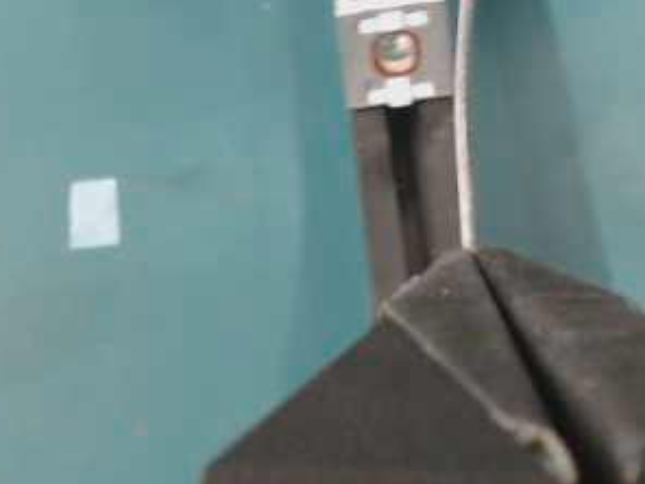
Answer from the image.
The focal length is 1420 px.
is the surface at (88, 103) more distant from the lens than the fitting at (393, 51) Yes
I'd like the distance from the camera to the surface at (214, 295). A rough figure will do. 0.29 metres
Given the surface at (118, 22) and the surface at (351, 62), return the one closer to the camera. The surface at (351, 62)
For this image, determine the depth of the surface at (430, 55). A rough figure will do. 0.26 metres
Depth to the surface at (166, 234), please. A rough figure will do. 0.30 metres
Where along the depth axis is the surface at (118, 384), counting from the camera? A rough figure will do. 0.28 metres
